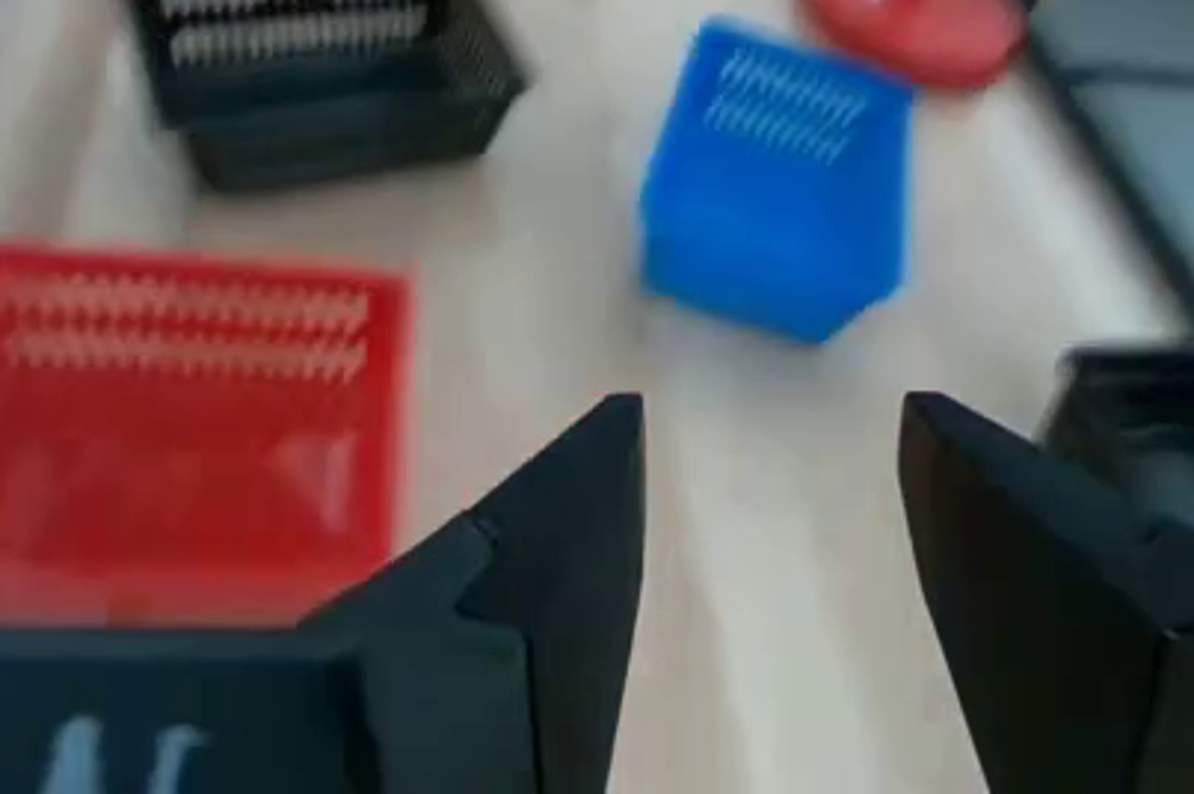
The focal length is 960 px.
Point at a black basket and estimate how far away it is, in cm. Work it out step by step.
Position in the image: (330, 66)
Edges: (150, 81), (504, 46)
Span in pixels = sqrt((504 - 150)**2 + (81 - 46)**2) = 356 px
Actual span ~ 16.3 cm
Distance = focal length * actual span / span in pixels = 960 * 16.3 / 356 = 44.0 cm
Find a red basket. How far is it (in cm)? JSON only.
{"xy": [105, 454], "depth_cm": 32.6}
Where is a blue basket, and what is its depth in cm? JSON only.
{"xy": [777, 170], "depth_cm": 51.4}
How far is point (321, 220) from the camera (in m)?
0.42
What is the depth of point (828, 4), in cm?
60.1
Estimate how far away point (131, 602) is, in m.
0.28
